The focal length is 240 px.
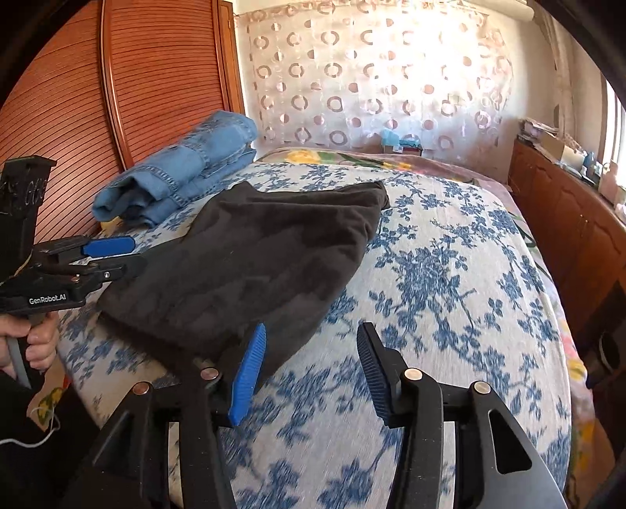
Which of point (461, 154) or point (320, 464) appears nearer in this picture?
point (320, 464)

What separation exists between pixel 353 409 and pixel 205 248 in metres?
0.19

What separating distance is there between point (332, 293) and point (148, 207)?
0.28 meters

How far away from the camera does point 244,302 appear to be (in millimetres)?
165

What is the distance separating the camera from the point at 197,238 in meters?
0.23

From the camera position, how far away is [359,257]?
190 mm

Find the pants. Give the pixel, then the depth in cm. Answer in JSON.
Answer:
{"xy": [254, 266], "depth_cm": 19.7}

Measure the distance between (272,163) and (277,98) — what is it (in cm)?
192.1

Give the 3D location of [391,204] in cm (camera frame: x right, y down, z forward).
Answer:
(10.1, -7.9, 28.7)

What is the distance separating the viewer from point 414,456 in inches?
1.58

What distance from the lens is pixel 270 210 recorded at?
0.819 ft

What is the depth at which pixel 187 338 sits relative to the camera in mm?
143

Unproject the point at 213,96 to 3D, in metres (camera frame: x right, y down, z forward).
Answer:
(-0.522, -0.908, 0.978)

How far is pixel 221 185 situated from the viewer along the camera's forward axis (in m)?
0.37

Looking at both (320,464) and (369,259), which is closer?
(320,464)

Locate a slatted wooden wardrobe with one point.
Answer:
[78,109]

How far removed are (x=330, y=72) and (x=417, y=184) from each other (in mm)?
1896

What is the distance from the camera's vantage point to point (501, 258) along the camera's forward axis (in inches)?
7.98

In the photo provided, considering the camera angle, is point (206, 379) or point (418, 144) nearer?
point (206, 379)
